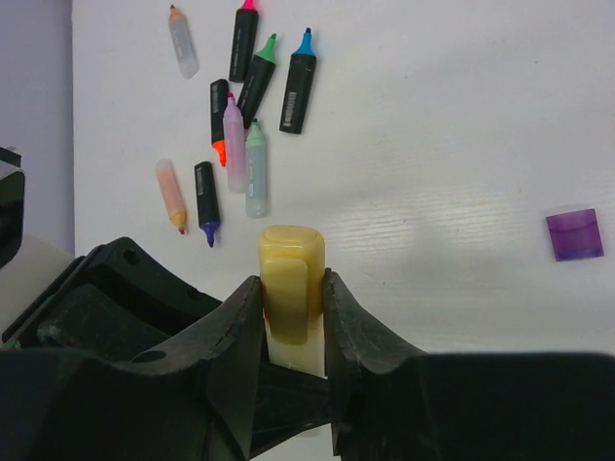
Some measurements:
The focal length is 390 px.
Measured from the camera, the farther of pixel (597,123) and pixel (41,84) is pixel (41,84).
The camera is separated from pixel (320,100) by 14 inches.
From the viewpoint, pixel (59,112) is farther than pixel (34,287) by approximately 19 inches.
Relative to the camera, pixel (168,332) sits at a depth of 7 inches.
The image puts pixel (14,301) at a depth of 6 inches.
